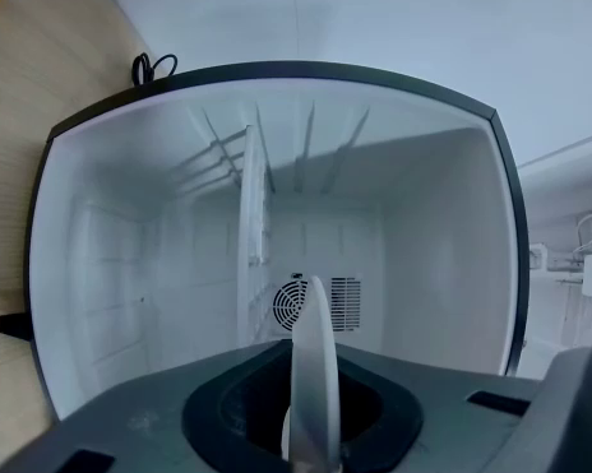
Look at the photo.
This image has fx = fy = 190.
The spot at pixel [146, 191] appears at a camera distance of 8.8 in.
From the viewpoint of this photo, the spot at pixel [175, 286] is 10.3 in away.
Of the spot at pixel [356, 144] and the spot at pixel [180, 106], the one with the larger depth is the spot at pixel [356, 144].
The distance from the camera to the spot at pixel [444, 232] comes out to 6.3 in.
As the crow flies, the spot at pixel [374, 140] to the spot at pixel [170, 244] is 12.0 in.
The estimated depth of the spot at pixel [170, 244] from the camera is 10.6 in.
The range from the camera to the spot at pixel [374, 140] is 6.0 in.
